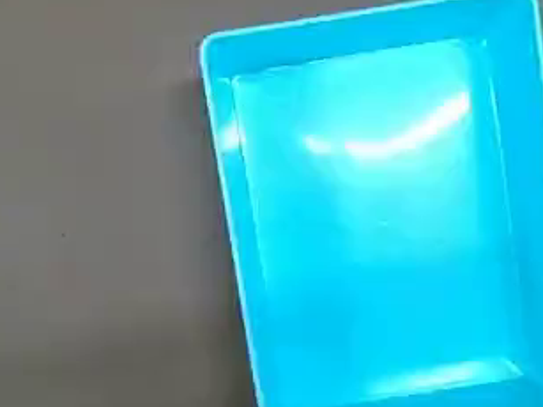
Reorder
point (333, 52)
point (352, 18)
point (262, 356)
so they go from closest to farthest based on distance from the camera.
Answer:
point (352, 18) → point (262, 356) → point (333, 52)

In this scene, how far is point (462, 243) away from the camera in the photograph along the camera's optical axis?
1.934 feet

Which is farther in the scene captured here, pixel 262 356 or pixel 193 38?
pixel 193 38

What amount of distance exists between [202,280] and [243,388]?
0.103 meters

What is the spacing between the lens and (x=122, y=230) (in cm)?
60.8

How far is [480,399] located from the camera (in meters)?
0.557

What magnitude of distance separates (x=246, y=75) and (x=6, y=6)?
21.5cm

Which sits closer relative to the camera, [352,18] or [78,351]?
[352,18]

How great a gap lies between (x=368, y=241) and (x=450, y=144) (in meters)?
0.109

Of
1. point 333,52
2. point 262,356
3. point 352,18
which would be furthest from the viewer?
point 333,52

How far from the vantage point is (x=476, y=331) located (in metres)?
0.588

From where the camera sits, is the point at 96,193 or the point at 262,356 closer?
the point at 262,356

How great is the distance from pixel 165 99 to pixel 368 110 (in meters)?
0.175

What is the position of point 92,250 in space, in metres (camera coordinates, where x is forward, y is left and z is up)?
(0.609, 0.157, -0.042)

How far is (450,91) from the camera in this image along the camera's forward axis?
591 mm

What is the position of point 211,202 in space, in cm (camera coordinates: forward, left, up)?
(60.3, 5.2, 0.0)

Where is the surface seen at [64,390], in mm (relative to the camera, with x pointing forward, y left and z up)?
(610, 186, -168)

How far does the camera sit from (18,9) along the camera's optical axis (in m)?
0.614

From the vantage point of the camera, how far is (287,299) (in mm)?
597

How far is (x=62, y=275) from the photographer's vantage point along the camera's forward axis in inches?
24.04

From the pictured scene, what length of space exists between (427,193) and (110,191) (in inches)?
10.85

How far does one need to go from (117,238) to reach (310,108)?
202 mm

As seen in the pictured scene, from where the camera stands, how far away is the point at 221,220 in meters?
0.602
